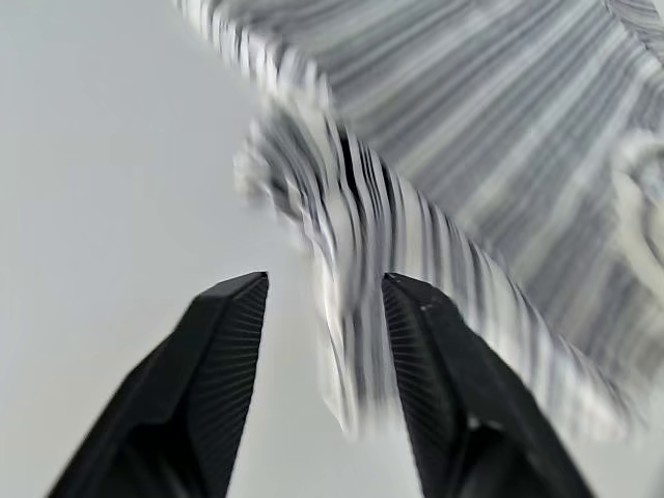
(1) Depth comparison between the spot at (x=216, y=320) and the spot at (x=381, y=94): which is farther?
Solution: the spot at (x=381, y=94)
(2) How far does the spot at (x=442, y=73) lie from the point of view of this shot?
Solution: ~0.195 meters
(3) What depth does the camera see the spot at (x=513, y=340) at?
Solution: ~0.147 meters
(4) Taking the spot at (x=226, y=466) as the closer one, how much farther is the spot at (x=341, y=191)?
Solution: ~0.078 meters
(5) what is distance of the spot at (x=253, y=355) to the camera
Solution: ~0.083 meters
